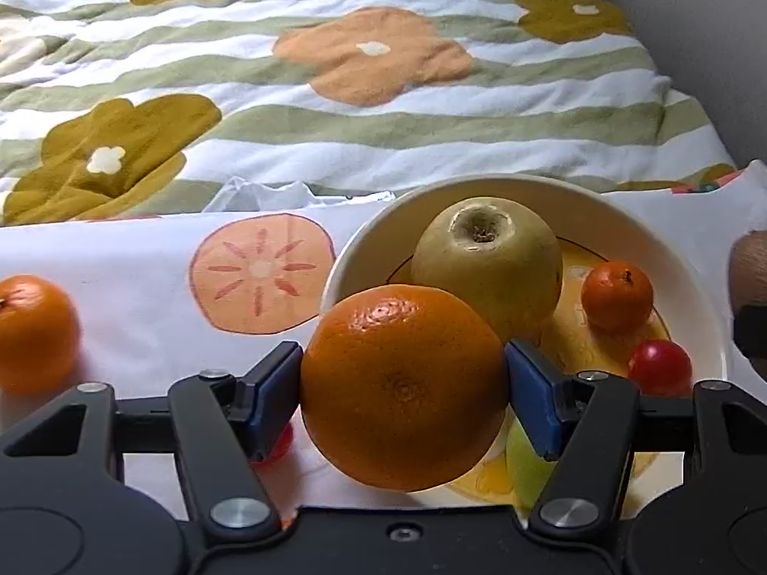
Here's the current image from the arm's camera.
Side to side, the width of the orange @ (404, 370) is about 50 mm.
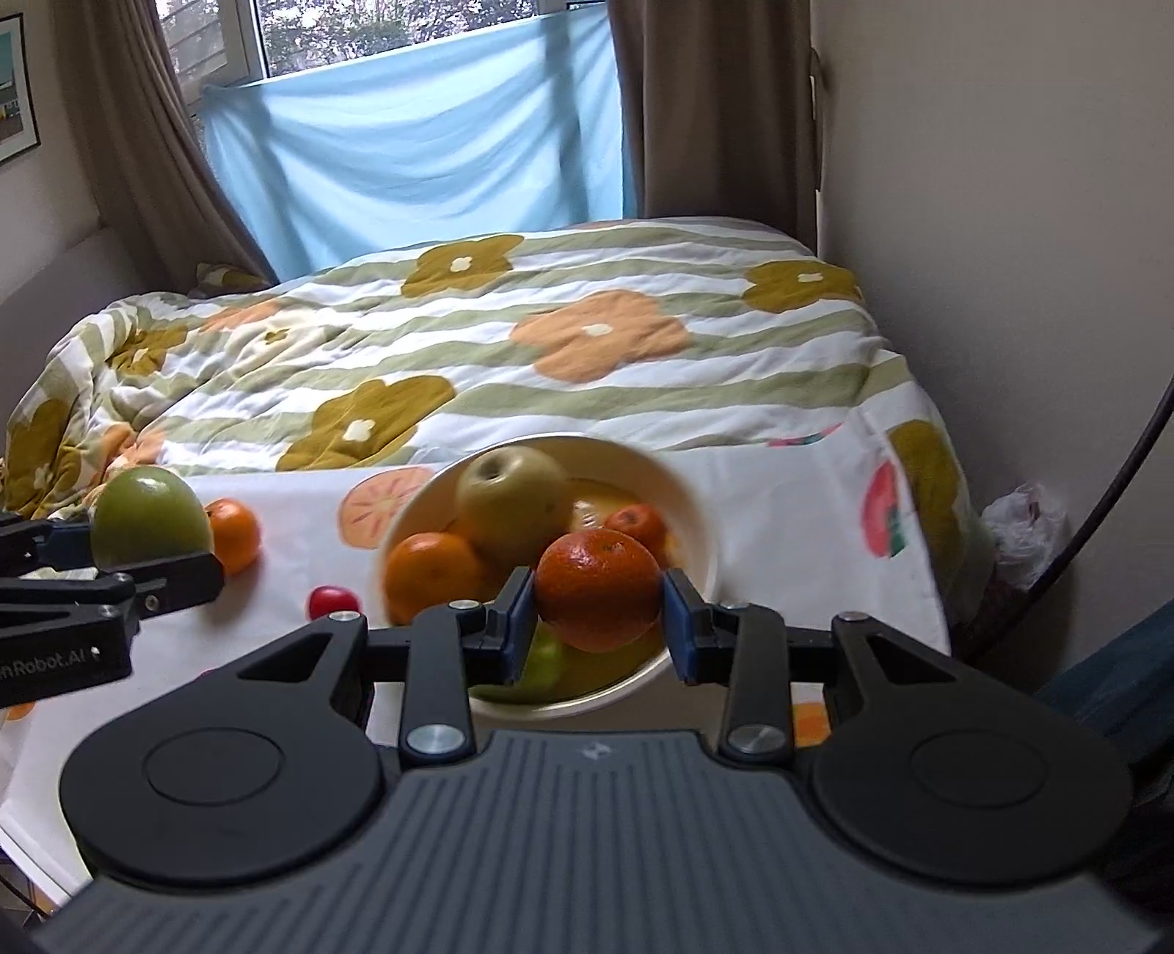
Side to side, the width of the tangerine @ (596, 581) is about 31 mm.
